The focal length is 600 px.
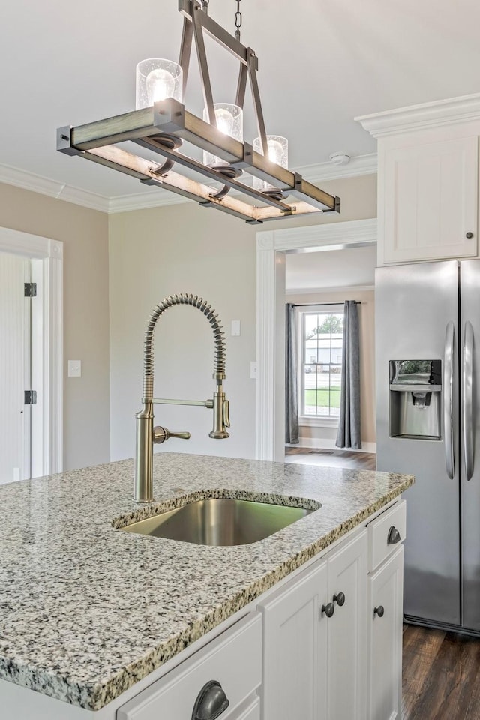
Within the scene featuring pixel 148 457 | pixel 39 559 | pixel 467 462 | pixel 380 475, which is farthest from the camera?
pixel 467 462

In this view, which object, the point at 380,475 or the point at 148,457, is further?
the point at 380,475

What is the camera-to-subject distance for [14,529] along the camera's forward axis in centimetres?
134

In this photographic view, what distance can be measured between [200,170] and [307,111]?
167cm

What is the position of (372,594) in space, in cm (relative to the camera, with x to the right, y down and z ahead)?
(38, 67, 171)

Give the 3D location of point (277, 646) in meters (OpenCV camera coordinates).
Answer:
(0.07, 0.55, 1.15)

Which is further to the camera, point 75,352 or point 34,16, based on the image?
point 75,352

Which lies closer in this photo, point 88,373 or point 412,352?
point 412,352

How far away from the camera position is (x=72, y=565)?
110 cm

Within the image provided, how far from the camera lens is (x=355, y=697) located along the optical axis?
160 centimetres

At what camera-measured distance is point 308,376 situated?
31.7 feet

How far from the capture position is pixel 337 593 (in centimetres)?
145

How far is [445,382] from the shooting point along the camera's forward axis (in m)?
2.84

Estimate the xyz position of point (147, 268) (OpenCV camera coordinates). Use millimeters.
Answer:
(-733, -722, 4715)

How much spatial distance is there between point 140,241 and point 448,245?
2.58 metres

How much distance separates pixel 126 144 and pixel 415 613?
303 cm

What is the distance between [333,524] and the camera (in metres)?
1.41

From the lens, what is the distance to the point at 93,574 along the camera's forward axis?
1.05m

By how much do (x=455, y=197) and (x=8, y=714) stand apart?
9.38 feet

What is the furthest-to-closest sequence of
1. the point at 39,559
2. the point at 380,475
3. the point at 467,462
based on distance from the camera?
the point at 467,462
the point at 380,475
the point at 39,559

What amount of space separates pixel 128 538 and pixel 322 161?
10.2 feet

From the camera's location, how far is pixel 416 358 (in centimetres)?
297

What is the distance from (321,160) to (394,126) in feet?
2.41
